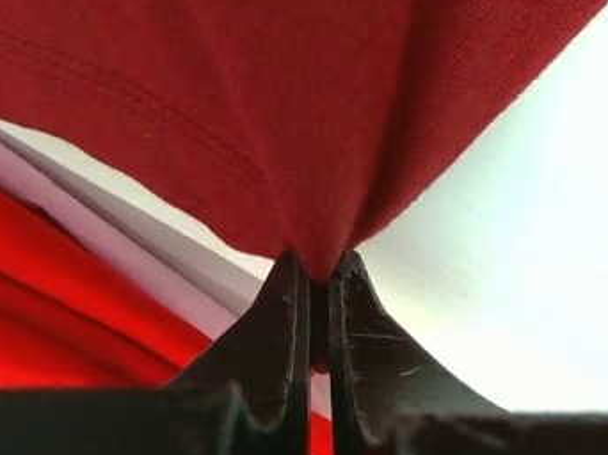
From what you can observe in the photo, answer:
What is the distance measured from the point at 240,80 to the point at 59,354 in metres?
0.08

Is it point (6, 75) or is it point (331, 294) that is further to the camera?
point (6, 75)

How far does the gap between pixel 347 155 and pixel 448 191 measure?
32 millimetres

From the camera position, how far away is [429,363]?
0.09 m

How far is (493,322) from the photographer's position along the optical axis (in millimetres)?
177

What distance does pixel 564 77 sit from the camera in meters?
0.12

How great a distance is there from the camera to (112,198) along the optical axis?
183 millimetres

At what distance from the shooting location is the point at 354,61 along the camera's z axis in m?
0.12

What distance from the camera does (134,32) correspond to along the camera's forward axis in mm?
138

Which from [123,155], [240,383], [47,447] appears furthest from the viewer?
[123,155]

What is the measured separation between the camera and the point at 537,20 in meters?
0.10

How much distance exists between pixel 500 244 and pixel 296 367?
82 mm

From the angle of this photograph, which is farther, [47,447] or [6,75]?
[6,75]

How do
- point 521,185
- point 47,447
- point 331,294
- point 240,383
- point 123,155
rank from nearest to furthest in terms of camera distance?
point 47,447
point 240,383
point 331,294
point 521,185
point 123,155

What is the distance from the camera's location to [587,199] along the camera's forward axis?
0.451ft

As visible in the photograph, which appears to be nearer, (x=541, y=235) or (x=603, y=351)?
(x=541, y=235)

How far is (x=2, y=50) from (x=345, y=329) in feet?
0.34

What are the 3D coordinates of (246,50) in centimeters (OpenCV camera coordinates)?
(-1.0, -3.2, 12.3)

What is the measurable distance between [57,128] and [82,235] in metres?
0.03

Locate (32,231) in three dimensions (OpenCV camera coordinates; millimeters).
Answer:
(-66, 1, 171)

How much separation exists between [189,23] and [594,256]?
9.8 cm

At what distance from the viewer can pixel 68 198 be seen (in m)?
0.18

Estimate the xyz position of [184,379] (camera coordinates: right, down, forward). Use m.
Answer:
(-0.014, 0.018, 0.084)
